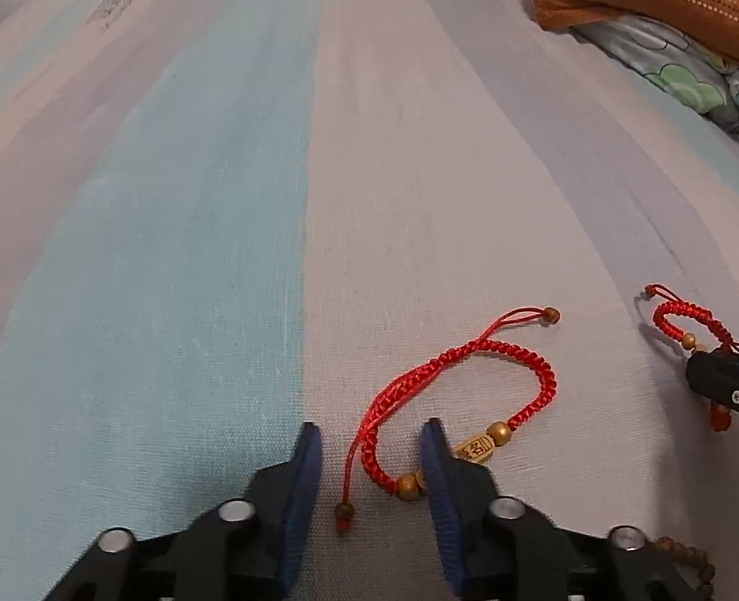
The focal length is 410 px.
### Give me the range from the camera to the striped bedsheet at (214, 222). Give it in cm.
approx. 18.0 centimetres

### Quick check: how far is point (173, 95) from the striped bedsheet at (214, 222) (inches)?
approx. 6.8 inches

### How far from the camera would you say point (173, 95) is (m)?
approx. 0.266 metres

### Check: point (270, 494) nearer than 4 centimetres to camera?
no

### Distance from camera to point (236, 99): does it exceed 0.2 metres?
yes

